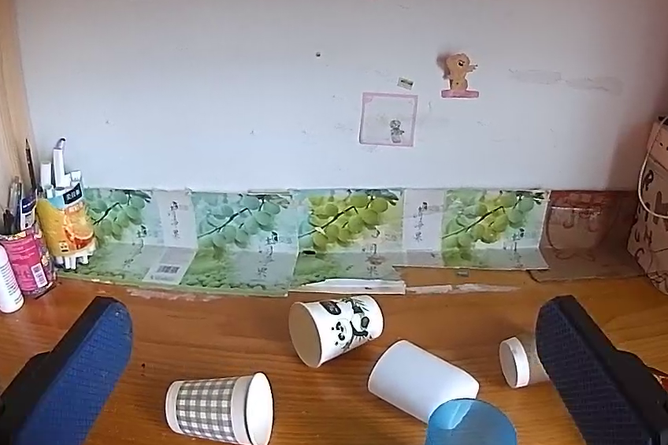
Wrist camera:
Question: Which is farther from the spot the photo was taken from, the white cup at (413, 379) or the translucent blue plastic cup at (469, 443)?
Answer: the white cup

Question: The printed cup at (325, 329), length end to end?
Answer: My estimate is 10.2 cm.

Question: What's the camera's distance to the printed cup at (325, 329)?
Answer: About 46.6 cm.

